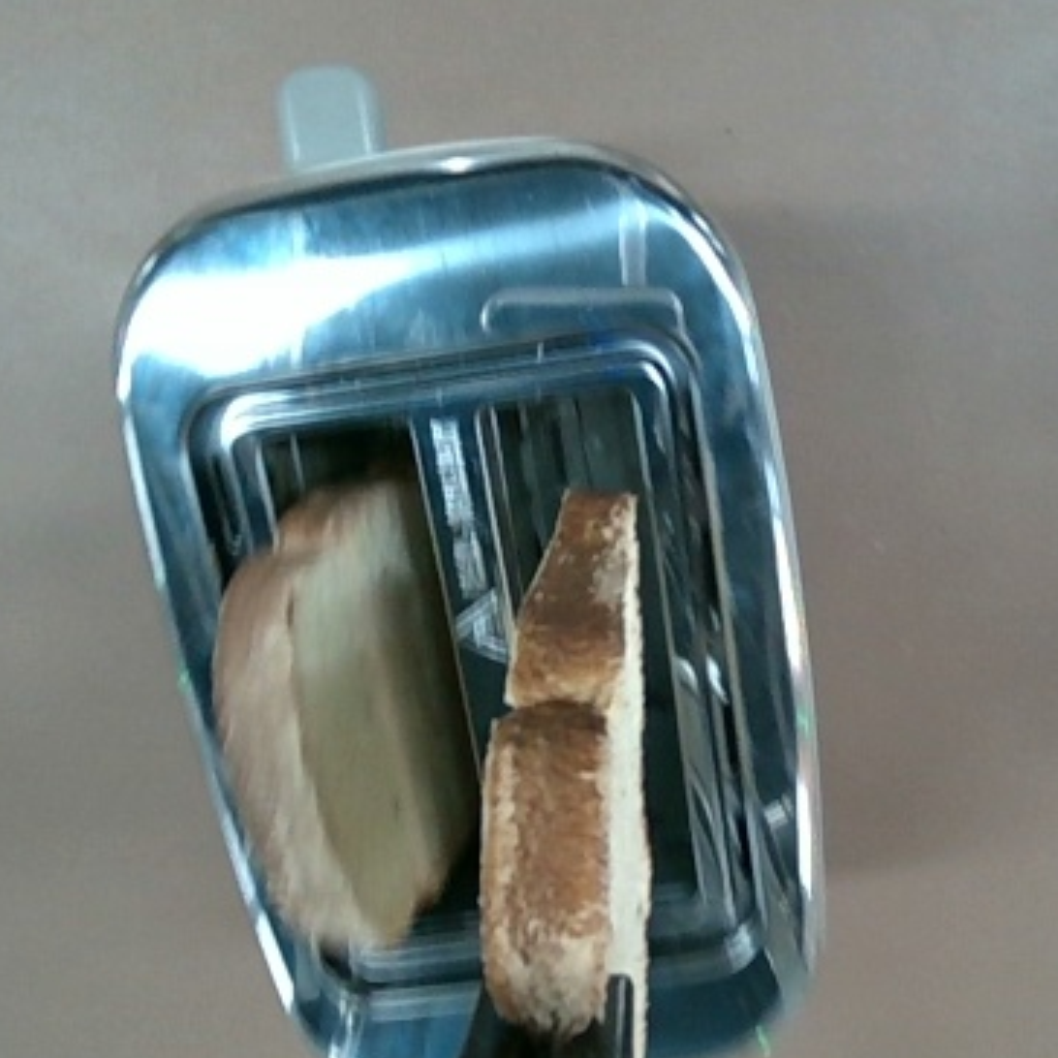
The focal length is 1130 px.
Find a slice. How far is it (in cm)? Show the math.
Location: (338, 704)
Endpoints: (300, 504), (384, 944)
Span in pixels = √((384 - 300)² + (944 - 504)²) = 448 px
Actual span ≈ 10.3 cm
Depth = focal length · actual span / span in pixels = 1130 · 10.3 / 448 = 26.0 cm
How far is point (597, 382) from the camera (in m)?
0.25
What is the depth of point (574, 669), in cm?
15.9
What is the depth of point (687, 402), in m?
0.26
